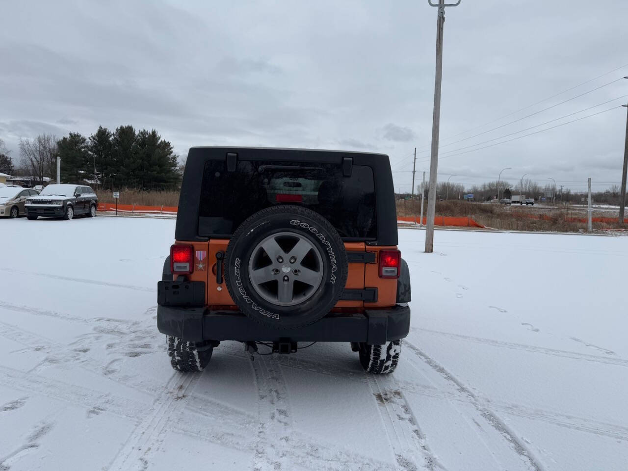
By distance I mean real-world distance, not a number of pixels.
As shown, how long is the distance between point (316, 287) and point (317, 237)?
35cm

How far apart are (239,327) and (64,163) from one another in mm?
61087

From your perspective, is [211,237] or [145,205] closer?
[211,237]

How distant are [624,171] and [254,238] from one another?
37032mm

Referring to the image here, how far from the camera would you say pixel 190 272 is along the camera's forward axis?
3365 mm

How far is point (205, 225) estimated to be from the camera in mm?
3422

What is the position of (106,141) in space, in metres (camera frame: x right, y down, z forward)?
(-25.66, -11.69, 53.69)

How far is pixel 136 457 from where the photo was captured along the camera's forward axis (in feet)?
8.76

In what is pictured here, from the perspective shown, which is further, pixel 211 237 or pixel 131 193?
pixel 131 193

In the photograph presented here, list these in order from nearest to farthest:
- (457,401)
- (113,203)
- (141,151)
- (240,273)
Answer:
(240,273) < (457,401) < (113,203) < (141,151)

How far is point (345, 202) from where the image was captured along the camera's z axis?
3518 mm

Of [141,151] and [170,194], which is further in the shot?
[141,151]

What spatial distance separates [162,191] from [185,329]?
49.7 metres

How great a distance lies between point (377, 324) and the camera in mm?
3324

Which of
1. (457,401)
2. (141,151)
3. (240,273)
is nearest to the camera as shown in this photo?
(240,273)

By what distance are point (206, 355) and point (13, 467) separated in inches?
66.7

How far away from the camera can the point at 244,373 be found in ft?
13.3

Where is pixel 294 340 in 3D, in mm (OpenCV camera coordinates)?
(-153, 812, 3346)

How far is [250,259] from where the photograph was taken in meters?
3.00

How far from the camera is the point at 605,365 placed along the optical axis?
447cm

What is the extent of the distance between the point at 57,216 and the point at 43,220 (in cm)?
110

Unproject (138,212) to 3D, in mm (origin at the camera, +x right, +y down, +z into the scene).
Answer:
(-12674, -1679, 31250)

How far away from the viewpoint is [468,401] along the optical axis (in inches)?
140
